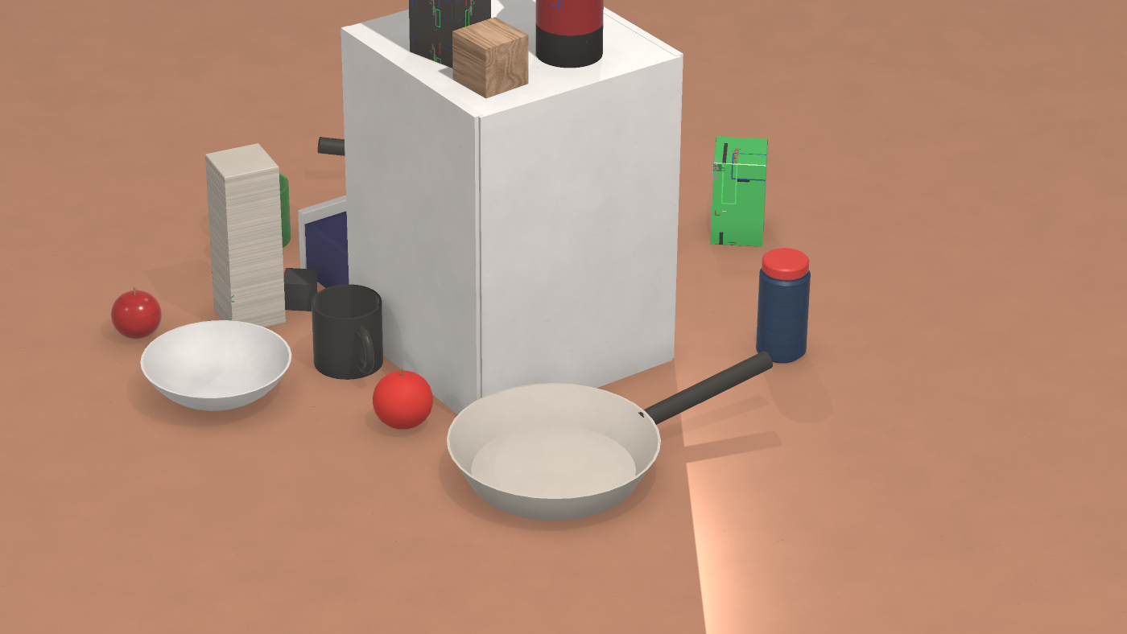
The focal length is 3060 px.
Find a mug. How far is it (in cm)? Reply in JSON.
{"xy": [347, 331], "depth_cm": 358.3}
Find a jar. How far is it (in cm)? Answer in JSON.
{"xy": [783, 305], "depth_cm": 360.9}
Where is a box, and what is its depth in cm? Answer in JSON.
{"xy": [739, 191], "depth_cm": 386.5}
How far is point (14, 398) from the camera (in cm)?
357.4
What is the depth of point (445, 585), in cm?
325.8
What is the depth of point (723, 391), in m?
3.514
